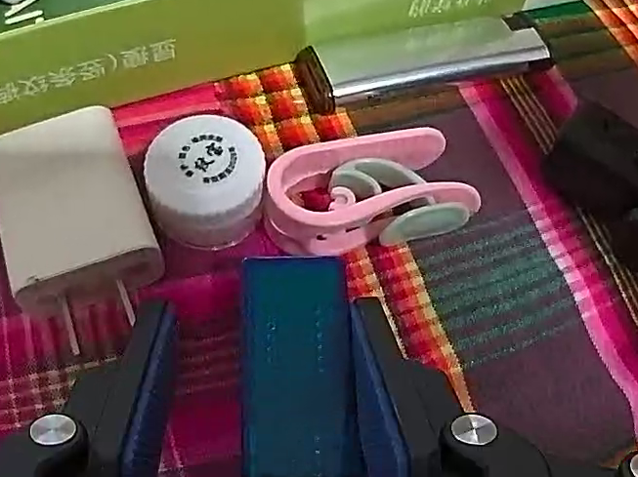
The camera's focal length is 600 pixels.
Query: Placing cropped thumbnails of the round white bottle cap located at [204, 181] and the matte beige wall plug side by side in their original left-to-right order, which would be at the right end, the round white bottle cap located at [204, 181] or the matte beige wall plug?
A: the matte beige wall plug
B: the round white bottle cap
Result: B
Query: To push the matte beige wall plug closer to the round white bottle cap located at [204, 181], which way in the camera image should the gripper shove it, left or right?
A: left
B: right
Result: B
